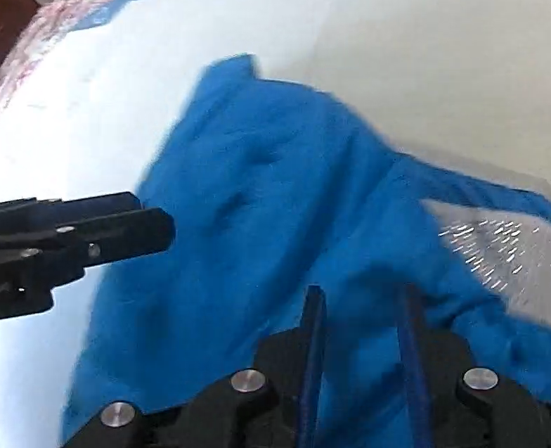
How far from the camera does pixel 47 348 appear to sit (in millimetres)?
340

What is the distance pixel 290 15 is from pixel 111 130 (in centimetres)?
21.9

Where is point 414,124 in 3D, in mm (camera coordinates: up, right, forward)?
(62, 86, 256)

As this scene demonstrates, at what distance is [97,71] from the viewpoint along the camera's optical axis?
0.521 meters

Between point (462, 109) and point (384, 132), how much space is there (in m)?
0.052

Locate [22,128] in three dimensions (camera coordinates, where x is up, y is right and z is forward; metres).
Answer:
(0.136, -0.406, 0.586)

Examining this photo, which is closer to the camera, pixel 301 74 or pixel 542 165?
pixel 542 165

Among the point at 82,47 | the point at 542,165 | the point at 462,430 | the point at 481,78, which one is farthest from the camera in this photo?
the point at 82,47

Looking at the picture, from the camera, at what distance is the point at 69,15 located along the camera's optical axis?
1684 mm

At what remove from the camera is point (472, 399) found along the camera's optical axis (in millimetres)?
74

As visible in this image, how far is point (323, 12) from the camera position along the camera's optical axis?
13.70 inches

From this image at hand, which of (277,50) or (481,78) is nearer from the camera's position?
(481,78)

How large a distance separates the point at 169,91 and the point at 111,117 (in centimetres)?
8.7

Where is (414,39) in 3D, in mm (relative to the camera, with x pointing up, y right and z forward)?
(136, 99, 287)

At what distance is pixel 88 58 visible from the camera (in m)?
0.562

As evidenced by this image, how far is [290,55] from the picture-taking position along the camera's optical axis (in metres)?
0.340

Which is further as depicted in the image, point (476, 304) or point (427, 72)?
point (427, 72)

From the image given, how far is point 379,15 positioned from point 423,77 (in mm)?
84

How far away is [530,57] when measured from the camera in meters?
0.234

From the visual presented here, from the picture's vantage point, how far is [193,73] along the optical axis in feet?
1.301

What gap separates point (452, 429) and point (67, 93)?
617 millimetres

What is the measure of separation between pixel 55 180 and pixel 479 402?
1.598 ft

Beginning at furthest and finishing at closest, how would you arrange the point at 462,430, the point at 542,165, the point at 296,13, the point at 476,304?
the point at 296,13
the point at 542,165
the point at 476,304
the point at 462,430
